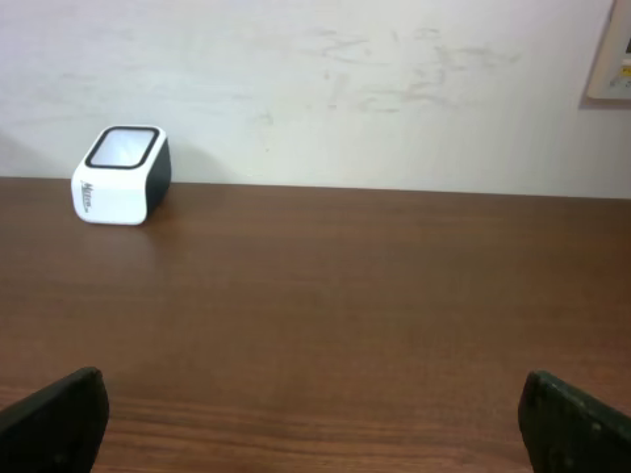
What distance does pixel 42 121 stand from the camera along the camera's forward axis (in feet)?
1.97

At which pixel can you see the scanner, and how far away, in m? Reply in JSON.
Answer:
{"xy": [121, 174], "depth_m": 0.490}

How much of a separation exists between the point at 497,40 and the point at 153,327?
0.53 metres

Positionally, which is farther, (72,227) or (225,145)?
(225,145)

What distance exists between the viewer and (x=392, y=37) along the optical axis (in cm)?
54.0

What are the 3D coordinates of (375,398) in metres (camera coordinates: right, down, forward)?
(0.043, 0.116, 0.305)

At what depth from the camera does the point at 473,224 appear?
551 mm

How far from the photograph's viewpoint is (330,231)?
516 mm

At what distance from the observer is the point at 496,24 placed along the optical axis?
1.740 ft

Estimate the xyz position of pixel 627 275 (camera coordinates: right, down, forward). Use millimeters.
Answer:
(336, 42, 458)

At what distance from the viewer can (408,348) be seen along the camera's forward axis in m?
0.35

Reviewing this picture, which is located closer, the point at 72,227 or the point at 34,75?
the point at 72,227

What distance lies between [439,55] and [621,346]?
0.39m

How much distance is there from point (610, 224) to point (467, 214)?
0.19 m

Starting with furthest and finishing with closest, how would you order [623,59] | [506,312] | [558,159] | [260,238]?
[558,159], [623,59], [260,238], [506,312]

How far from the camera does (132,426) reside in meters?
0.28

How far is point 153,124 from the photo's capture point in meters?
0.60

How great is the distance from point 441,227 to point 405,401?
0.28m
